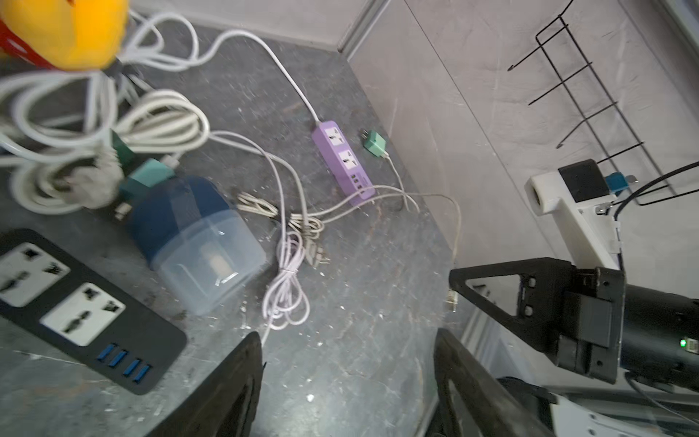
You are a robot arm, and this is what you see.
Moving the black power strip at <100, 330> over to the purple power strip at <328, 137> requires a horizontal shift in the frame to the right.
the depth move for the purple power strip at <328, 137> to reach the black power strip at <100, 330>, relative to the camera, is closer
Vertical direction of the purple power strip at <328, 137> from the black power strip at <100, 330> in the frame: up
